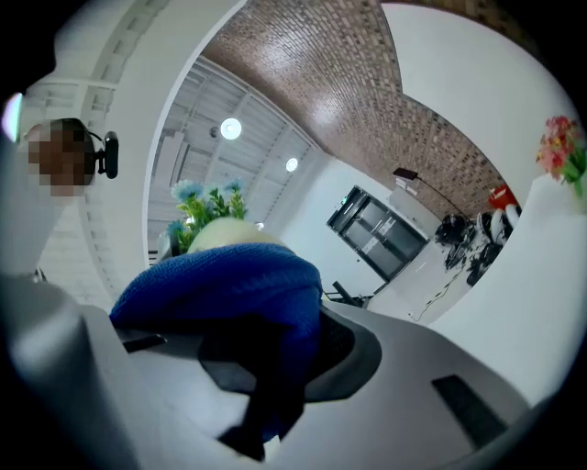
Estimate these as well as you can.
By my estimate, the spot at pixel x=364, y=238 is 16.9 ft from the camera.
The z-distance from the camera to the spot at pixel x=241, y=139 is 14.1 ft.
The spot at pixel x=387, y=128 sits 5.5 ft from the camera.
The actual distance between the spot at pixel x=293, y=122 and the spot at pixel x=401, y=218 is close to 17.6 ft.
From the viewpoint of this photo, the spot at pixel x=401, y=218 is 14.1 ft away.
Seen from the camera, the spot at pixel x=370, y=194 lies at a depth of 16.2 ft.
Relative to the camera, the spot at pixel x=282, y=111 sits at a depth of 12.8 ft.
The picture puts the spot at pixel x=293, y=122 at a depth of 14.7 ft.
